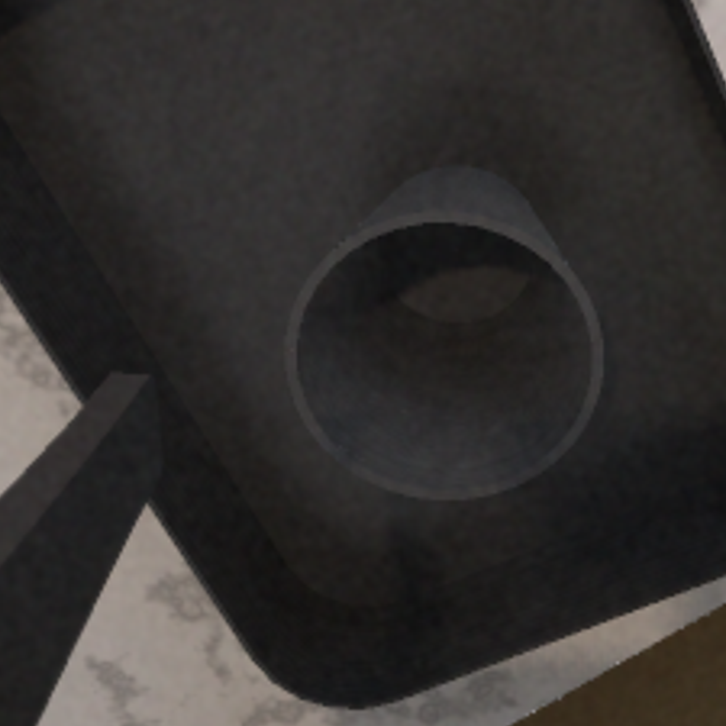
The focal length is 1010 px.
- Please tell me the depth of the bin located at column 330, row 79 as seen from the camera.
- About 12.7 inches.
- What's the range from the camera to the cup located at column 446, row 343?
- About 13.5 inches.
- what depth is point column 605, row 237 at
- About 13.2 inches.
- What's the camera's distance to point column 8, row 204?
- About 13.0 inches.
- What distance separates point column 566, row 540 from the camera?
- About 15.3 inches.
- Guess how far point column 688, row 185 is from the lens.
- About 12.7 inches.
